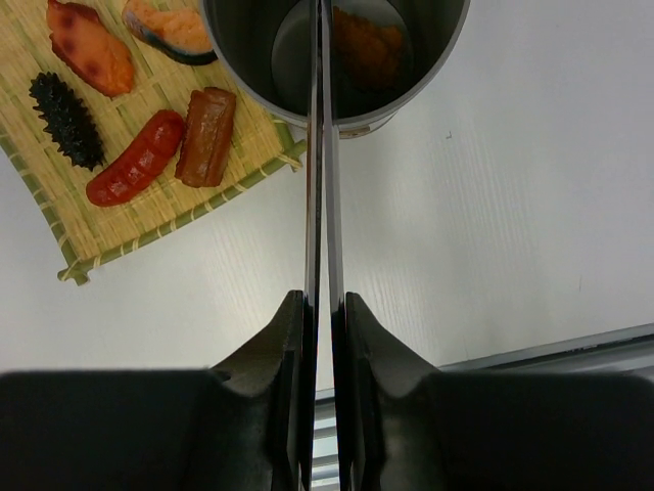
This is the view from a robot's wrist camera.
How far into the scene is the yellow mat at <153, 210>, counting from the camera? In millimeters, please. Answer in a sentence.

From the lens, the yellow mat at <153, 210> is about 318 mm away.

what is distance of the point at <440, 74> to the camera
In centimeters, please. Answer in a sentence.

Along the camera's viewing axis, the point at <440, 74> is 29.0 cm out.

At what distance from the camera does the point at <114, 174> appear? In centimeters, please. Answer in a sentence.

The distance from the camera to the point at <114, 174> is 28.8 cm.

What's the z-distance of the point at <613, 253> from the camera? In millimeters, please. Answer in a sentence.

The camera is separated from the point at <613, 253> by 313 mm.

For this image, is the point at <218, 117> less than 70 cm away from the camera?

yes

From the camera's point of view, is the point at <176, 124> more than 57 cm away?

no

